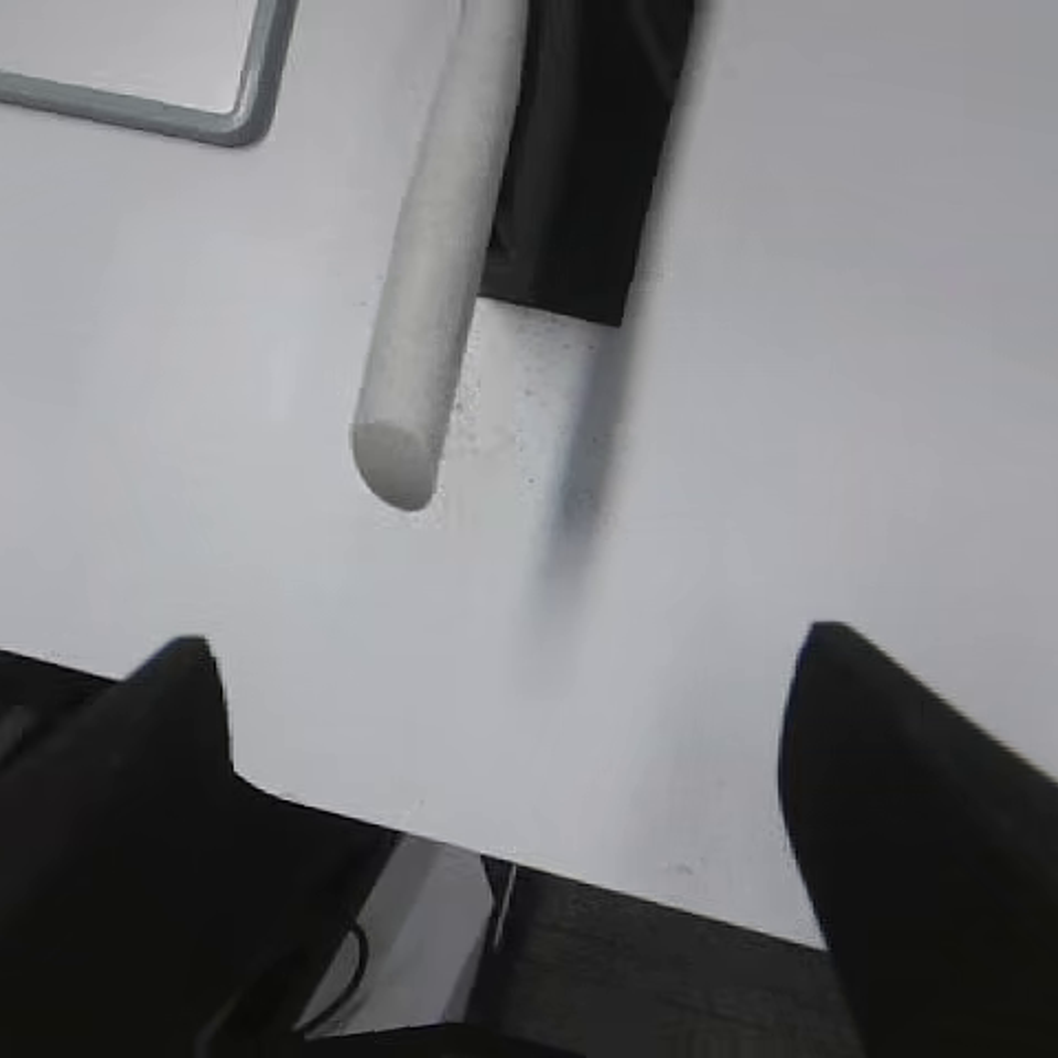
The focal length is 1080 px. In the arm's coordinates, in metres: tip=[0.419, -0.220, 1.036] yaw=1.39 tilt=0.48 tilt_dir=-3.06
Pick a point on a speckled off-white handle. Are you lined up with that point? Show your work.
Speckled off-white handle: pixel (444, 221)
Spot straight below the gripper: (596, 590)
Offset right in the image: about -0.026 m
Offset up in the image: about 0.086 m
Image right, in the arm's axes = (cos(yaw), sin(yaw)) = (cos(1.39), sin(1.39)) = (0.180, 0.984)
Image up, in the arm's axes = (-sin(yaw), cos(yaw)) = (-0.984, 0.180)
Move = offset right * image right + offset up * image up = -0.026 * (0.180, 0.984) + 0.086 * (-0.984, 0.180) = (-0.089, -0.010) m
Target = tip + move = (0.419, -0.220) + (-0.089, -0.010) = (0.330, -0.230) m
Distance to move = sqrt((-0.089)^2 + (-0.010)^2) = 0.090 m
Lined up (within 0.02 m)? 0.090 >= 0.02, so no
